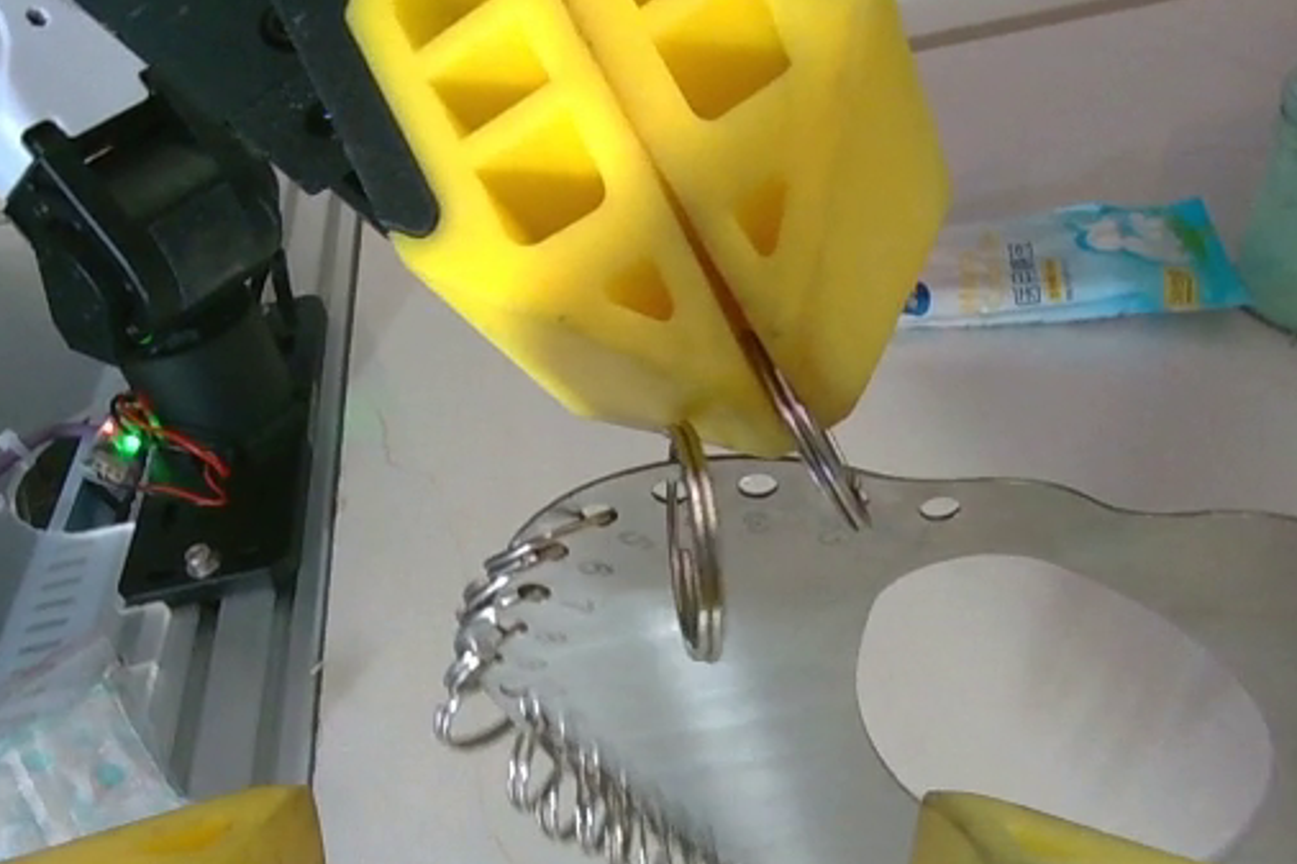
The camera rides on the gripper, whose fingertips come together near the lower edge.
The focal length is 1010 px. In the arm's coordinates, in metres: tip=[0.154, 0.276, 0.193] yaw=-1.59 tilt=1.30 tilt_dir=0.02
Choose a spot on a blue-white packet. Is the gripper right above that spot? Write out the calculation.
Blue-white packet: at (1090, 260)
Spot straight below the gripper: below the image
Error right in the image: about 0.180 m
Error up in the image: about 0.334 m
Image right, in the arm's axes = (cos(yaw), sin(yaw)) = (cos(-1.59), sin(-1.59)) = (-0.019, -1.000)
Image up, in the arm's axes = (-sin(yaw), cos(yaw)) = (1.000, -0.019)
Move = error right * image right + error up * image up = 0.180 * (-0.019, -1.000) + 0.334 * (1.000, -0.019) = (0.331, -0.186) m
Goal = tip + move = (0.154, 0.276) + (0.331, -0.186) = (0.485, 0.090) m
Length of the move = sqrt(0.331^2 + (-0.186)^2) = 0.380 m
Lined up (within 0.02 m)? 0.380 >= 0.02, so no
